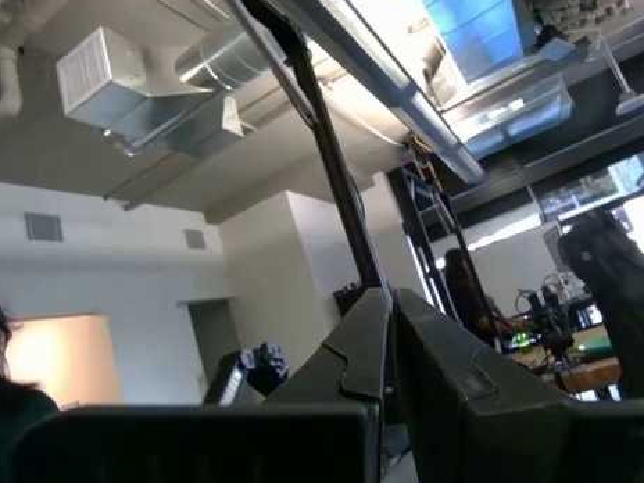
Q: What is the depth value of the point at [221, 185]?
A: It's roughly 335.8 centimetres from the lens.
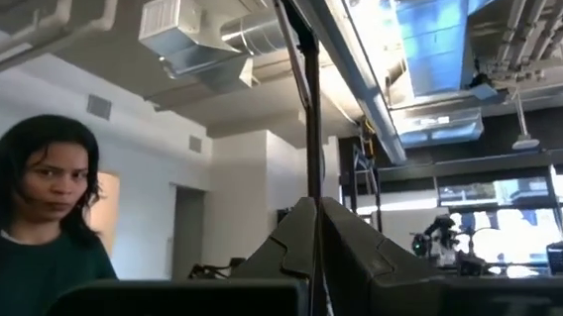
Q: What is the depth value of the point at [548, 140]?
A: It's roughly 313.5 centimetres from the lens.
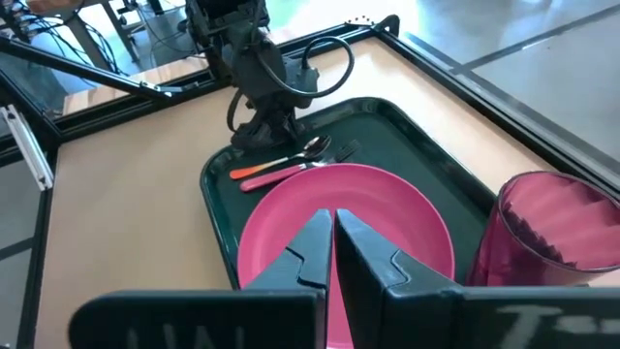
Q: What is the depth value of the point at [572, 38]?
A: It's roughly 229.8 centimetres from the lens.
